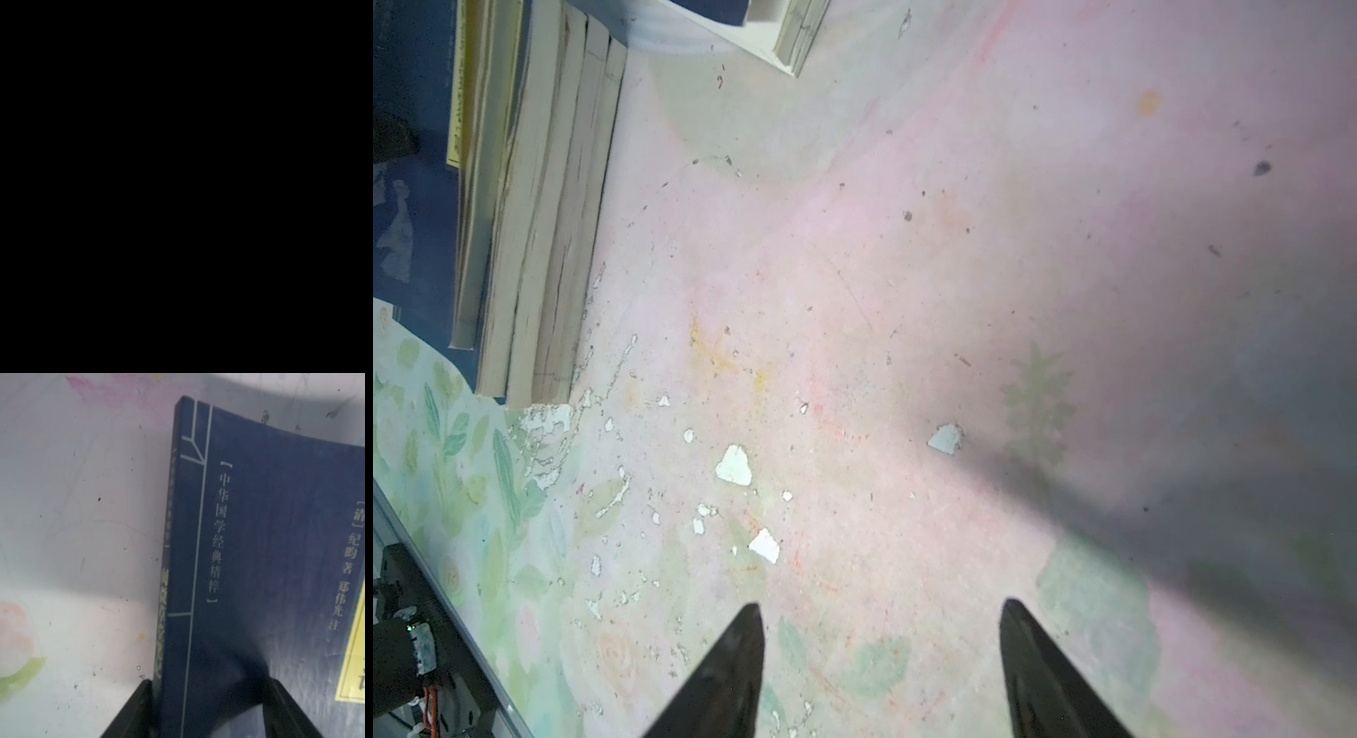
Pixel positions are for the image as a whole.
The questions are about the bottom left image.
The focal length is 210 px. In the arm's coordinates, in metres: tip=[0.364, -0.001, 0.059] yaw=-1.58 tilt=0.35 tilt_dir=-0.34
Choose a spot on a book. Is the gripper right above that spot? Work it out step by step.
Book: at (290, 571)
Going straight down, the gripper lands at: (209, 680)
Error right in the picture ≈ 0.037 m
Error up in the picture ≈ 0.045 m
Picture right, in the arm's axes = (cos(yaw), sin(yaw)) = (cos(-1.58), sin(-1.58)) = (-0.009, -1.000)
Picture up, in the arm's axes = (-sin(yaw), cos(yaw)) = (1.000, -0.009)
Move = error right × picture right + error up × picture up = 0.037 × (-0.009, -1.000) + 0.045 × (1.000, -0.009) = (0.045, -0.037) m
Target = tip + move = (0.364, -0.001) + (0.045, -0.037) = (0.409, -0.038) m
Length of the move = √(0.045² + (-0.037)²) = 0.058 m
Lined up (within 0.02 m)? 0.058 ≥ 0.02, so no
